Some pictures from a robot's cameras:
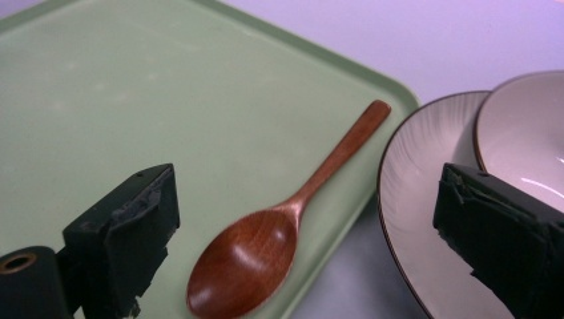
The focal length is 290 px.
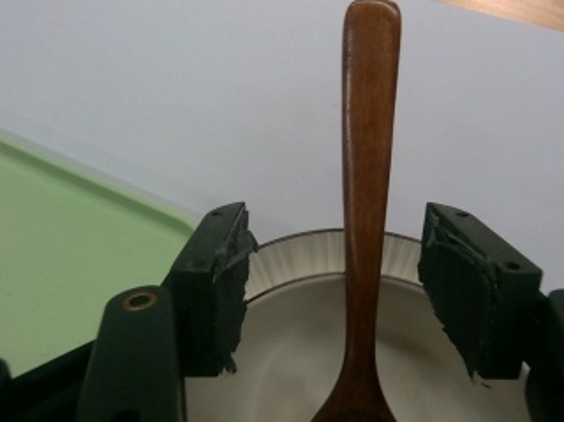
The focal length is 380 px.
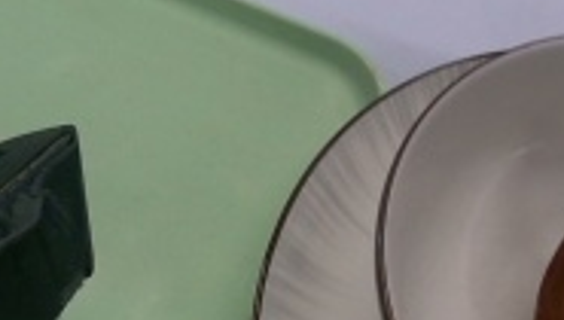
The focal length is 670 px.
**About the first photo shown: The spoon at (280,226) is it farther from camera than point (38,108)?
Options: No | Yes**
No

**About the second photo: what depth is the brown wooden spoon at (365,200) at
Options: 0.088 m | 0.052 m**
0.088 m

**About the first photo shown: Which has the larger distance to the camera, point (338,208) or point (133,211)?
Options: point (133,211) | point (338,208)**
point (338,208)

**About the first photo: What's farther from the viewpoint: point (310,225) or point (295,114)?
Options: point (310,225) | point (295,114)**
point (295,114)

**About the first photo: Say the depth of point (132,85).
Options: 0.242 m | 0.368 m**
0.242 m

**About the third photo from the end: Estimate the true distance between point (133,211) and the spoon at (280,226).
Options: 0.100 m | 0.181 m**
0.100 m

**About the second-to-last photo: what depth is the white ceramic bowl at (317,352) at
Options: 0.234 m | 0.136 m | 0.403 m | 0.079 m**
0.136 m

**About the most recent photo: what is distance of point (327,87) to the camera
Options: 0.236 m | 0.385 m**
0.236 m

